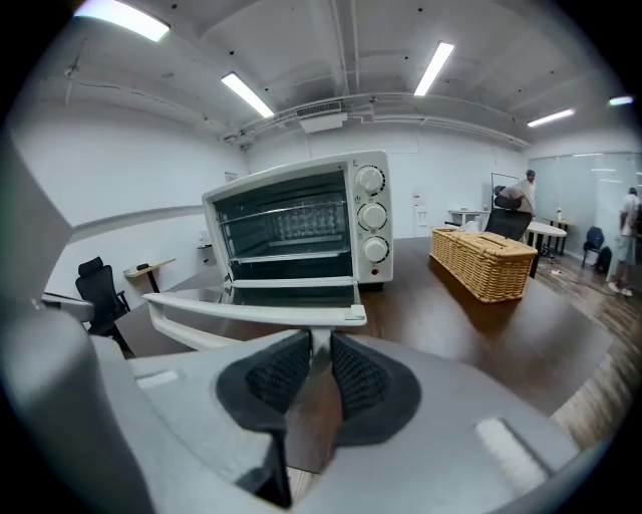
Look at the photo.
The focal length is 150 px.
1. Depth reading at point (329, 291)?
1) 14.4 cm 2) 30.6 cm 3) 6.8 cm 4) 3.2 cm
2)
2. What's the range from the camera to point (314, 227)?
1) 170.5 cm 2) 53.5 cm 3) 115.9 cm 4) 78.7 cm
2)
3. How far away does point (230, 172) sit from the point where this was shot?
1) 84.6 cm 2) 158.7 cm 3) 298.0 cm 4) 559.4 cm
3)
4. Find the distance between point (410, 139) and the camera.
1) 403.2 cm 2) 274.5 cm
2)
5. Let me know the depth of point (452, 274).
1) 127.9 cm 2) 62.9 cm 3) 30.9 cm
3)
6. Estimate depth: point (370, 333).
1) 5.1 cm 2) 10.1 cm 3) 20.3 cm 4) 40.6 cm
3)
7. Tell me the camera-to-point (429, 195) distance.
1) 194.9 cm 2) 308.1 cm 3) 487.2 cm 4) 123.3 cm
2)
